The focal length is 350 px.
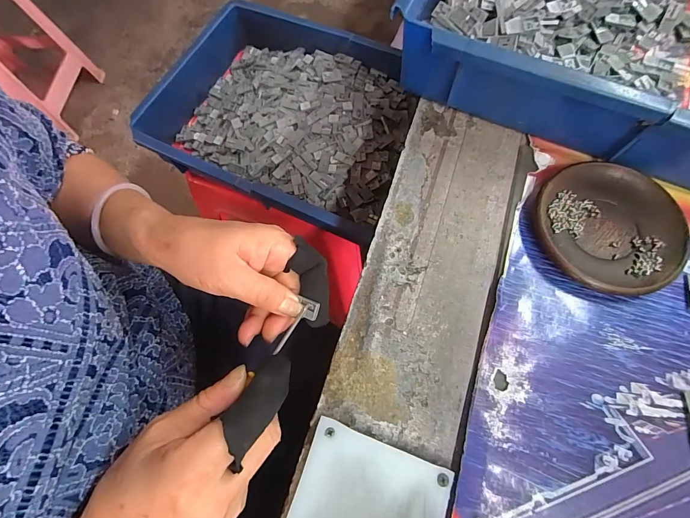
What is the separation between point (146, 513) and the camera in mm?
176

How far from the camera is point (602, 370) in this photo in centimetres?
25.7

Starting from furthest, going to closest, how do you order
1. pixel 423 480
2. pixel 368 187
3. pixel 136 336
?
1. pixel 368 187
2. pixel 136 336
3. pixel 423 480

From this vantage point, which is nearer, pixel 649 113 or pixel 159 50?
pixel 649 113

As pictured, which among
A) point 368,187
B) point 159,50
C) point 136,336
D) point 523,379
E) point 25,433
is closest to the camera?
point 25,433

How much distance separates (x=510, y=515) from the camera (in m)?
0.226

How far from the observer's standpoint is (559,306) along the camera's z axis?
27.4 centimetres

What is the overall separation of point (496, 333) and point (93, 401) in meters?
0.286

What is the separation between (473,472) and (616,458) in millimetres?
98

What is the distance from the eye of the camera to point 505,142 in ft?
1.086

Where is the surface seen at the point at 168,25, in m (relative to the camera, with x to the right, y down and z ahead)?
(-0.713, -0.942, 1.418)

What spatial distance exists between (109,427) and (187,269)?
4.59 inches

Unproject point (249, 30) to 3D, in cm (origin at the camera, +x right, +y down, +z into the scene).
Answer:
(-15.8, -38.0, 58.4)

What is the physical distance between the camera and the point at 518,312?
27.0 cm

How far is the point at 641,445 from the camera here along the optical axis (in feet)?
0.786

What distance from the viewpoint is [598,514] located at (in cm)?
22.5

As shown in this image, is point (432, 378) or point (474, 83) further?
point (474, 83)

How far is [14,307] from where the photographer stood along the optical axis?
179 millimetres

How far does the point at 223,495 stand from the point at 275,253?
143 mm

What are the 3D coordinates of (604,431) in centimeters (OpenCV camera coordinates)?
(17.9, 11.9, 24.3)

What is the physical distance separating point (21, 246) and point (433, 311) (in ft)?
0.852

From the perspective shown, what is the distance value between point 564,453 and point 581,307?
0.106 meters

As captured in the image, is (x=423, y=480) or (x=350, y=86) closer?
(x=423, y=480)
